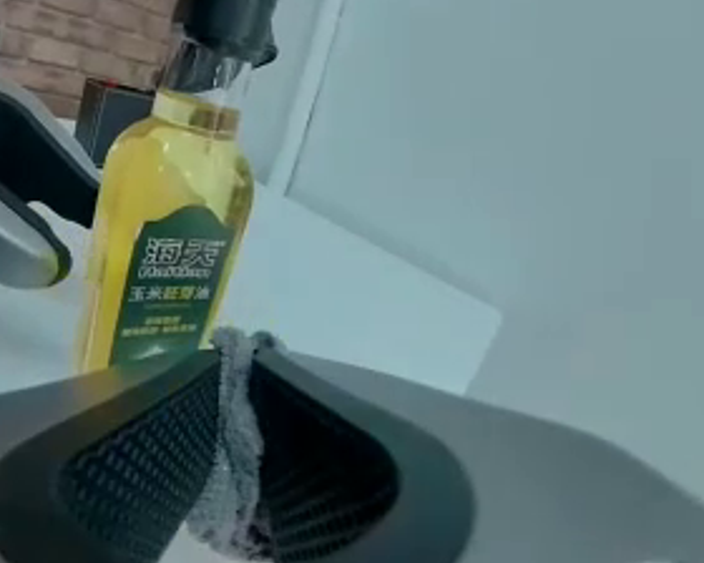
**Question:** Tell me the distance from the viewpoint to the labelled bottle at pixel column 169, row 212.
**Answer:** It's 10.3cm away.

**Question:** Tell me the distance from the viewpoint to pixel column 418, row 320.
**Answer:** It's 41.3cm away.

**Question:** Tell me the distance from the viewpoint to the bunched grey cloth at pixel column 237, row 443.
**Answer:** It's 11.0cm away.

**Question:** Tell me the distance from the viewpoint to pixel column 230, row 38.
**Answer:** It's 8.9cm away.

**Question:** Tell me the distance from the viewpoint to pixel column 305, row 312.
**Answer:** It's 33.8cm away.

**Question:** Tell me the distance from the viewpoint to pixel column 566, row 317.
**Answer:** It's 49.1cm away.

